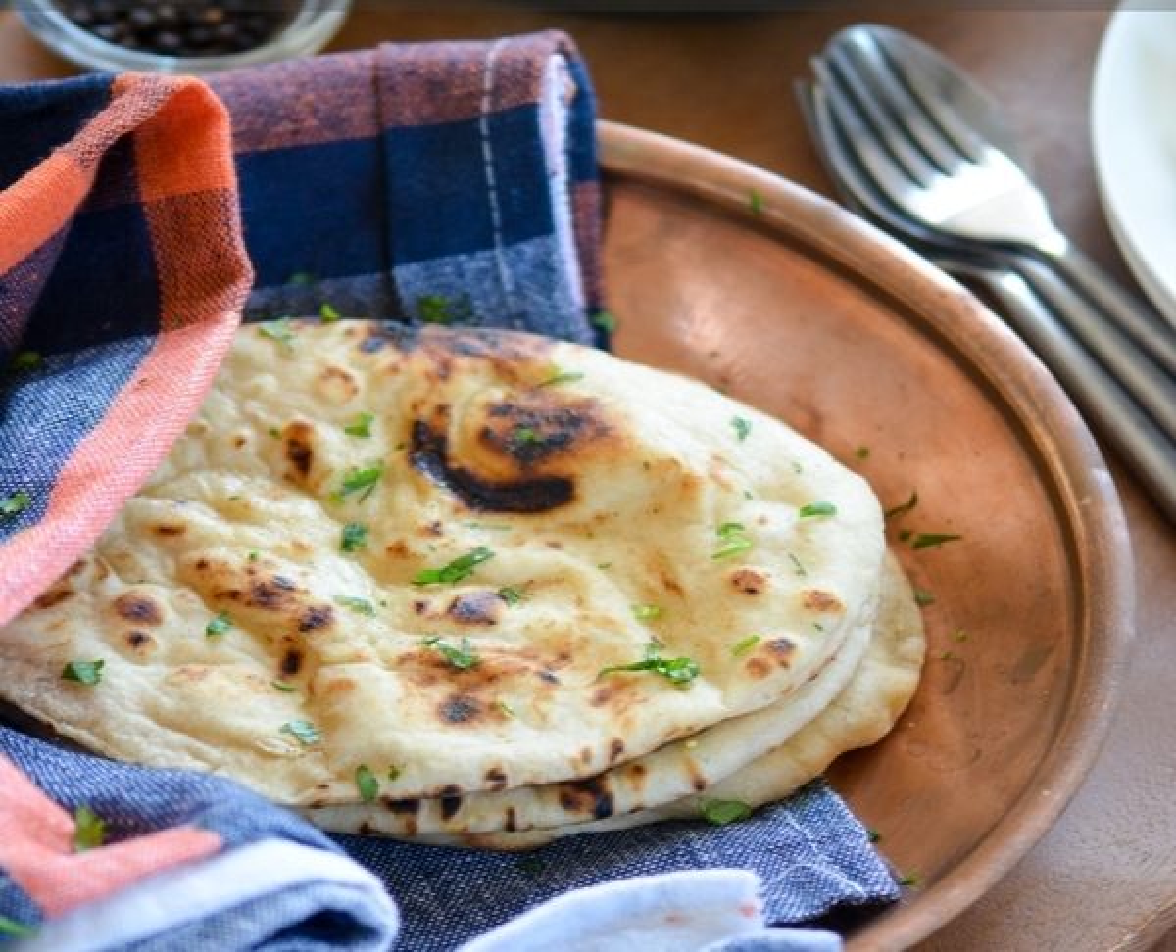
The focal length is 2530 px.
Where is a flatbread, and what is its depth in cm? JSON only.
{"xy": [798, 751], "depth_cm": 52.8}
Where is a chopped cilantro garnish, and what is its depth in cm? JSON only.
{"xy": [659, 666], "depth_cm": 51.0}
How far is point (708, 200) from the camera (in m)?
0.639
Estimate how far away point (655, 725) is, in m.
0.499
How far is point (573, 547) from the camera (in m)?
0.538
